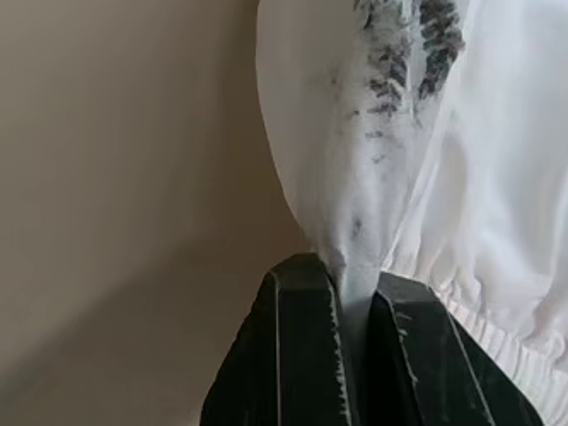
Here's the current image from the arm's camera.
[request] Report the depth value at the surface at (26, 5).
[reply] Measured from the camera, the surface at (26, 5) is 93 mm away.
[request] What's the range from the camera to the surface at (318, 351)?
[reply] The photo places the surface at (318, 351) at a depth of 68 mm.
[request] If you measured from the camera, would the surface at (527, 271) or the surface at (96, 80) be closer?
[reply] Comparing how far the surface at (527, 271) and the surface at (96, 80) are from the camera, the nearer is the surface at (96, 80).
[request] Quick one: depth of the surface at (113, 310)?
[reply] The photo places the surface at (113, 310) at a depth of 103 mm.
[request] How far does the camera sit from the surface at (565, 336)?
[reply] The estimated depth of the surface at (565, 336) from the camera is 127 mm.
